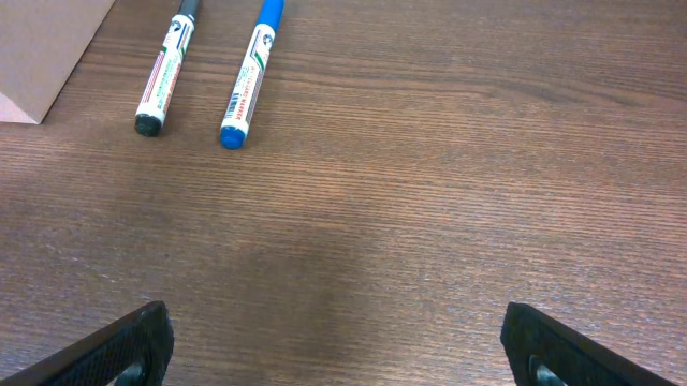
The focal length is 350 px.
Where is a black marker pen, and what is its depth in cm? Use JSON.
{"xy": [162, 74], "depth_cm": 22.8}
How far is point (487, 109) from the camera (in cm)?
23.2
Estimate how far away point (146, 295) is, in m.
0.176
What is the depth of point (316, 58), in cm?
25.5
